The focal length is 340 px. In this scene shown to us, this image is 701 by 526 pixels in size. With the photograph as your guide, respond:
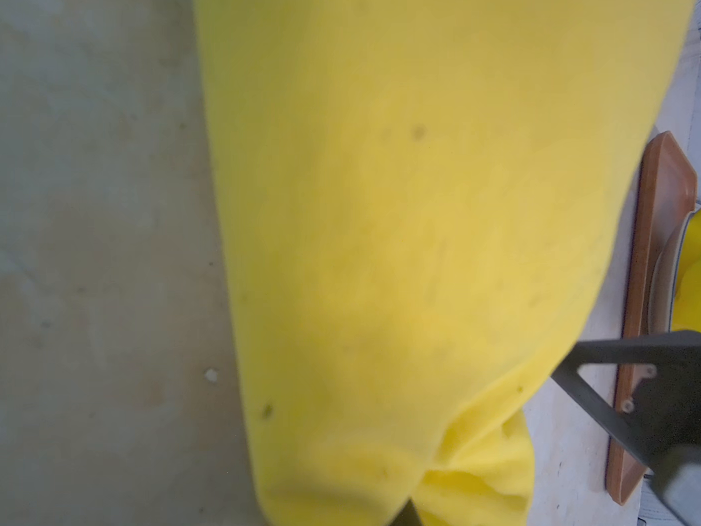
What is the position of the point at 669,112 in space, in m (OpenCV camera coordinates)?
(0.395, -0.176, 0.446)

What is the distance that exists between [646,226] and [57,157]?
1.582 ft

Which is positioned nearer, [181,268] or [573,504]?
[181,268]

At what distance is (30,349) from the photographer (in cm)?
6.1

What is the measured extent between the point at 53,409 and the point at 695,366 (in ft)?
0.742

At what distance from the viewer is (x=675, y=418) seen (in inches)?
6.21

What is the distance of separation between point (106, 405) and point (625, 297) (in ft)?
1.538

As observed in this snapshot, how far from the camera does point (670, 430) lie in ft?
0.522

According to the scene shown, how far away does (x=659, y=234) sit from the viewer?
0.412m

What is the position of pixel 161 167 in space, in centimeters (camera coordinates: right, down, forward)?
(-4.3, -2.0, 7.4)

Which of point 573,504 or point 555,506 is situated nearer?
point 555,506

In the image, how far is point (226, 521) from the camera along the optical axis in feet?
0.299

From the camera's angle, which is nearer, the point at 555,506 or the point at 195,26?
the point at 195,26

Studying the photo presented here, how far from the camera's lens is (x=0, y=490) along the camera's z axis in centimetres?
5.9

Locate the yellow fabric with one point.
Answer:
[418, 221]

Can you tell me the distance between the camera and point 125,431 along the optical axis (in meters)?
0.073

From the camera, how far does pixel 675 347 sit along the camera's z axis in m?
0.151
